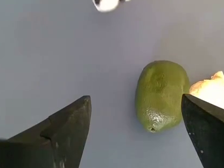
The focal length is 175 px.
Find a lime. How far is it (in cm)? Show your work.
Location: (161, 94)
Edge pixels: (151, 132), (169, 61)
Apparent span = sqrt((169 - 151)^2 + (132 - 61)^2) = 73 px
True span: about 6.7 cm
Depth = focal length * true span / apparent span = 175 * 6.7 / 73 = 16.1 cm
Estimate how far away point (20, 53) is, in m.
0.226
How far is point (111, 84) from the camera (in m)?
0.204
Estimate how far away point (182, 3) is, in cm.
25.4
